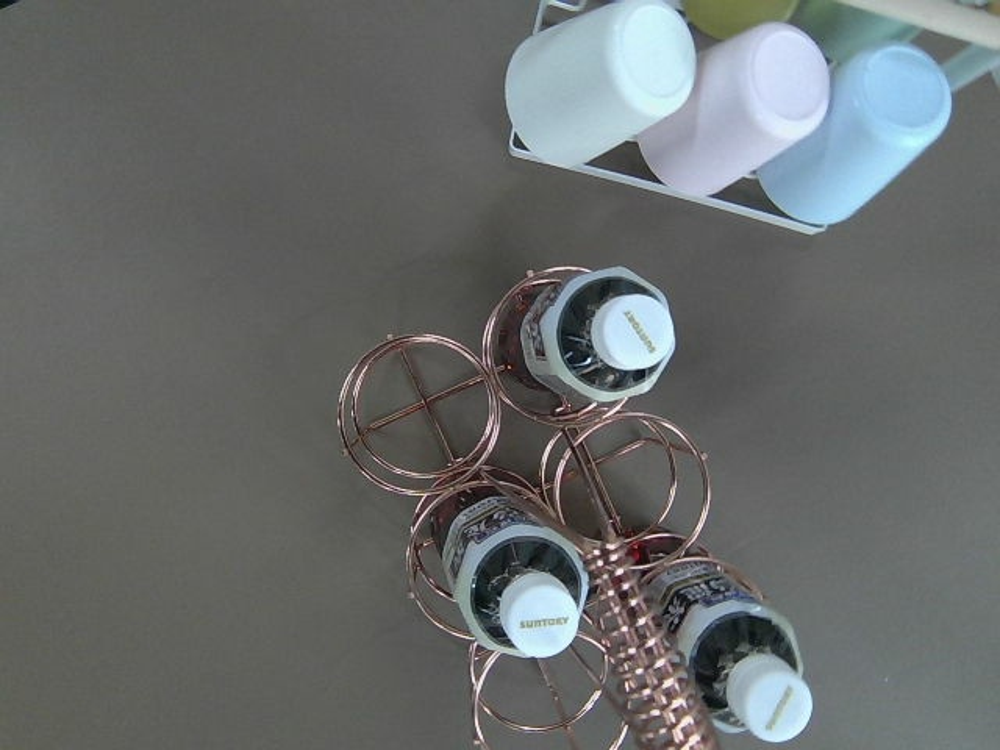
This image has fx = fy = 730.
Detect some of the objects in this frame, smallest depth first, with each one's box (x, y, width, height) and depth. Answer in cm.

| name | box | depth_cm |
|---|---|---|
| clear plastic bottle | [431, 488, 157, 170] | 32.0 |
| clear plastic bottle | [502, 267, 173, 135] | 32.9 |
| white plastic cup | [638, 22, 192, 173] | 33.3 |
| white plastic cup | [505, 0, 190, 167] | 34.2 |
| light blue cup | [758, 44, 194, 181] | 34.4 |
| clear plastic bottle | [647, 561, 165, 181] | 36.4 |
| copper wire bottle rack | [338, 267, 379, 483] | 36.8 |
| white wire cup rack | [508, 0, 319, 234] | 51.1 |

